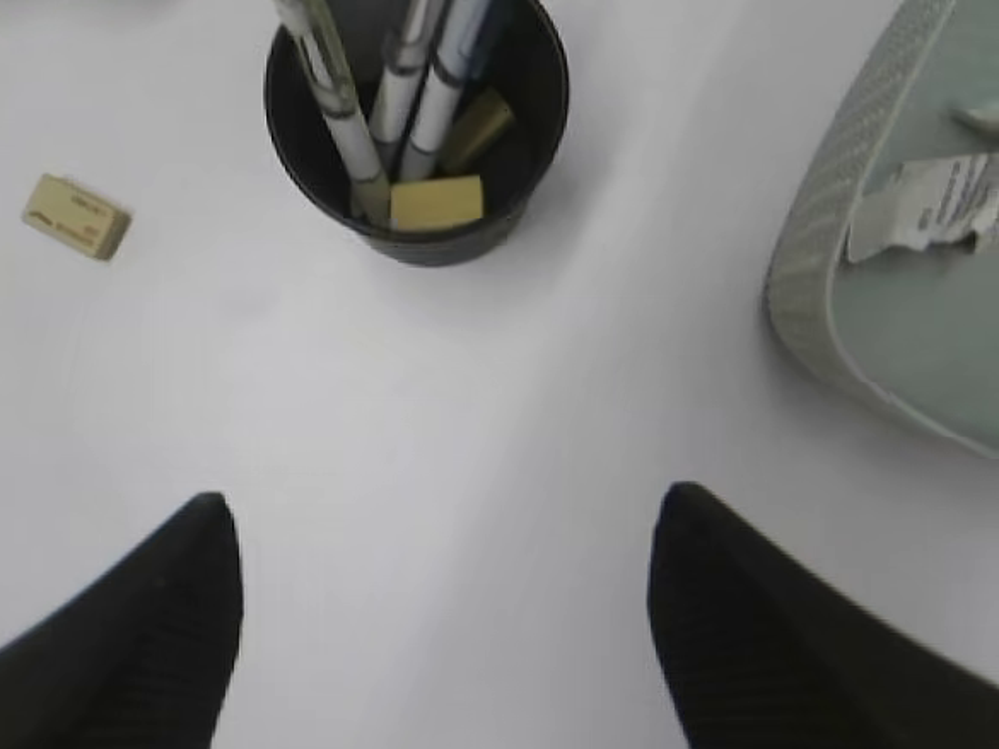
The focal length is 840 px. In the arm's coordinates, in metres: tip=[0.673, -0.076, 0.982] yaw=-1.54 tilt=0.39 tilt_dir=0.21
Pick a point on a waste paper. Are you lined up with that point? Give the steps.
Waste paper: pixel (928, 197)
Spot straight below the gripper: (474, 421)
Error right in the image: about 0.155 m
Error up in the image: about 0.079 m
Image right, in the arm's axes = (cos(yaw), sin(yaw)) = (cos(-1.54), sin(-1.54)) = (0.031, -1.000)
Image up, in the arm's axes = (-sin(yaw), cos(yaw)) = (1.000, 0.031)
Move = error right * image right + error up * image up = 0.155 * (0.031, -1.000) + 0.079 * (1.000, 0.031) = (0.084, -0.153) m
New position = tip + move = (0.673, -0.076) + (0.084, -0.153) = (0.757, -0.229) m
Distance to move = sqrt(0.084^2 + (-0.153)^2) = 0.175 m
Lined up (within 0.02 m)? 0.175 >= 0.02, so no
